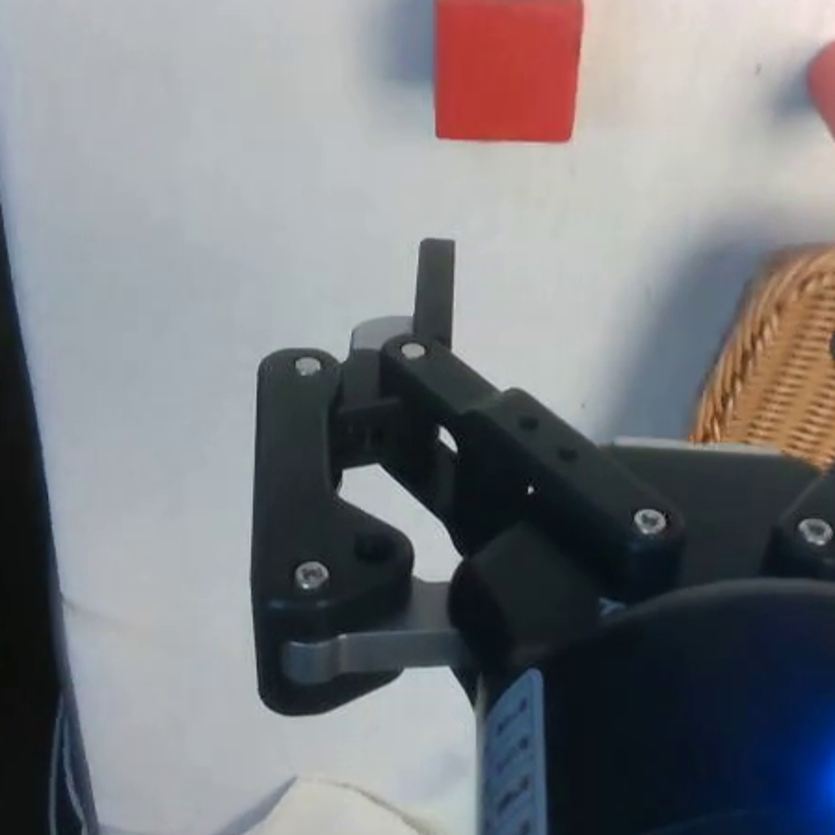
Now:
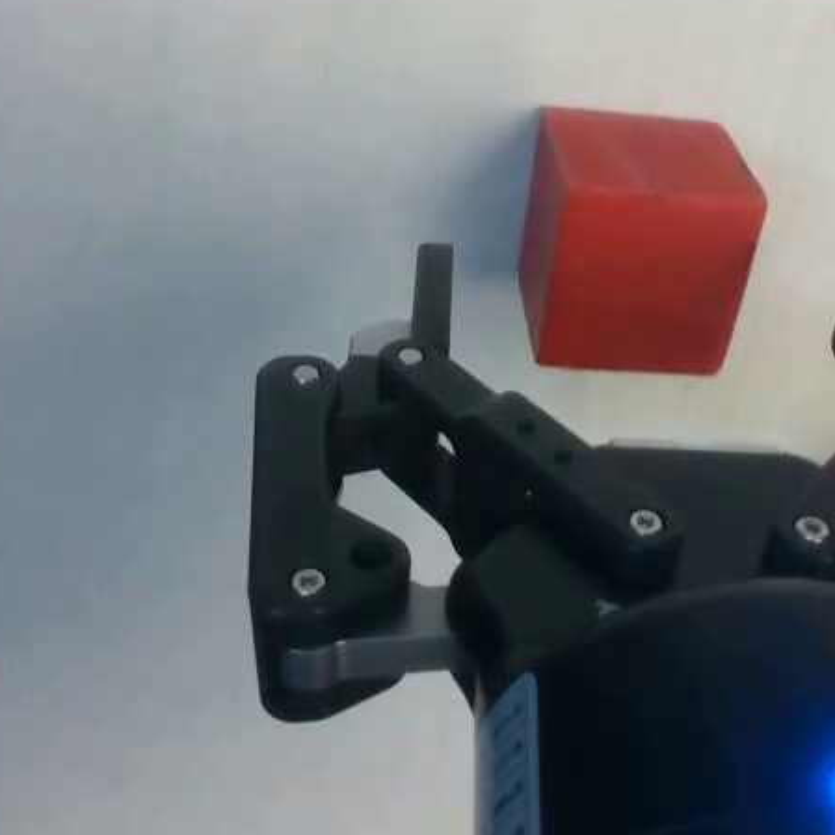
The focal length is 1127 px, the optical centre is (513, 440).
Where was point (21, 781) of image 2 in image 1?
[106, 508]
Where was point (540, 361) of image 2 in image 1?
[439, 135]
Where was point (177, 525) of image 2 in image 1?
[203, 293]
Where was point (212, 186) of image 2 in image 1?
[204, 22]
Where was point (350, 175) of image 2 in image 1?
[302, 8]
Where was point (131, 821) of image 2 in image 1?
[190, 541]
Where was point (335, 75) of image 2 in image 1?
out of view
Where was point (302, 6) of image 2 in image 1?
out of view
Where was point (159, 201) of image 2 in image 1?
[167, 35]
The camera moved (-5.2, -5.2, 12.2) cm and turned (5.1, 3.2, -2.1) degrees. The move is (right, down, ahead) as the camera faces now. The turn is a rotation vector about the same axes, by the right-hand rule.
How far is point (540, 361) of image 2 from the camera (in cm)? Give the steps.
Match in image 1: (439, 135)
Lens distortion: small
Corrected for the turn = (439, 135) rotated by (-5.1, -3.2, 2.1) degrees = (387, 236)
Parallax in x = 387 - 540 = -153 px
Pixels from centre = 387 - 513 = -126 px
Depth = (focal length · move right - pixels from centre · move ahead) / parallax = (1127 · (-5.2) - (-126) · 12.2) / (-153) = (-5860.4 - (-1537.2)) / (-153) = -4323.2 / (-153) = 28.3 cm
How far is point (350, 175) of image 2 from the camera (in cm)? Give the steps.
Match in image 1: (302, 8)
Lens distortion: small
Corrected for the turn = (302, 8) rotated by (-5.1, -3.2, 2.1) degrees = (257, 107)
Parallax in x = 257 - 350 = -93 px
Pixels from centre = 257 - 513 = -256 px
Depth = (focal length · move right - pixels from centre · move ahead) / parallax = (1127 · (-5.2) - (-256) · 12.2) / (-93) = (-5860.4 - (-3123.2)) / (-93) = -2737.2 / (-93) = 29.4 cm
